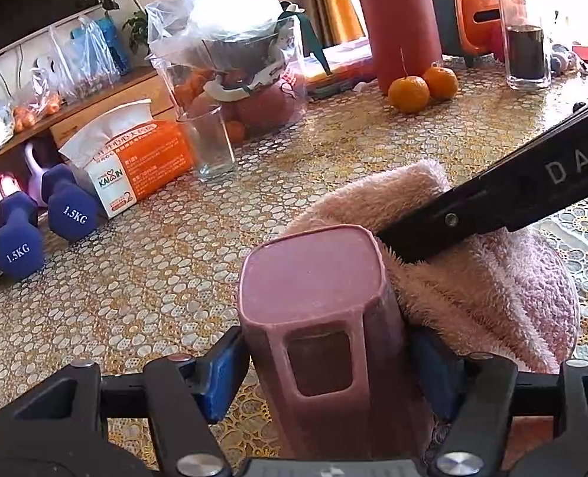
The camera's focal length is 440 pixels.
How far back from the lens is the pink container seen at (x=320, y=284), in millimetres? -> 132 mm
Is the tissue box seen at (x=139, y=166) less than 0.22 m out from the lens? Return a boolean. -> False
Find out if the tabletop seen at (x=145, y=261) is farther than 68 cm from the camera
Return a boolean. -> False
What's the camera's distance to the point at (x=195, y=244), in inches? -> 15.6 in
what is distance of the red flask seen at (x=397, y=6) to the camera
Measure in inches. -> 20.0 in
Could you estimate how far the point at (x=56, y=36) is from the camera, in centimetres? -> 149.7 cm
